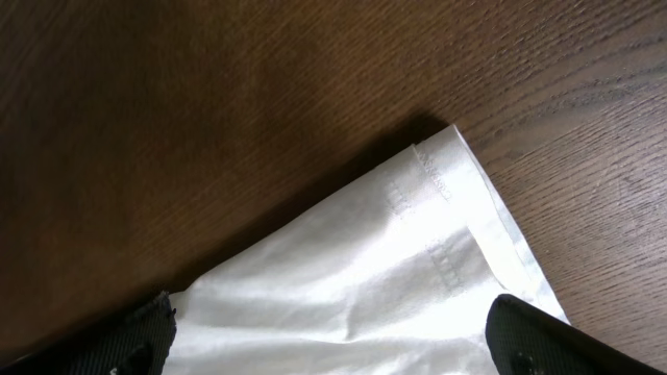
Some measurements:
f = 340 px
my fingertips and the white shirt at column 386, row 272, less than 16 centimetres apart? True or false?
True.

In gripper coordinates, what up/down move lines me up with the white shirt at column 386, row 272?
3.5 centimetres down.

